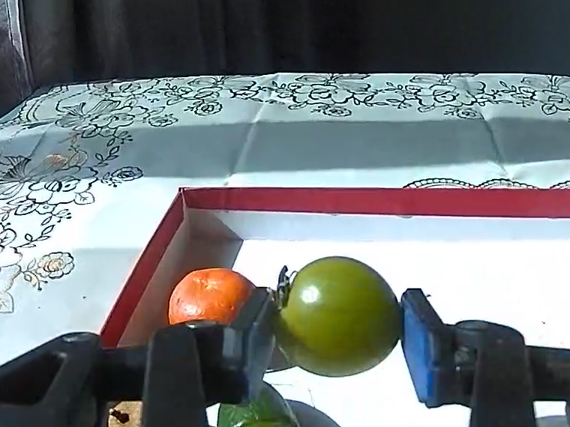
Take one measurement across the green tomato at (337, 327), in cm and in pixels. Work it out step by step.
True size ≈ 3.0 cm
Endpoints: (337, 256), (337, 377)
Apparent size = 377 - 256 = 121 px
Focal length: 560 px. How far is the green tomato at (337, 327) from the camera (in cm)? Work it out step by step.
Depth = focal length * true size / apparent size = 560 * 3.0 / 121 = 13.9 cm
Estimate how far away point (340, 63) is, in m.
1.334
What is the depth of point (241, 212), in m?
0.324
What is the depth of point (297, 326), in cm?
12.9
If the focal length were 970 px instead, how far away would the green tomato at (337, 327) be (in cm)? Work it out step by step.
Depth = focal length * true size / apparent size = 970 * 3.0 / 121 = 24.0 cm
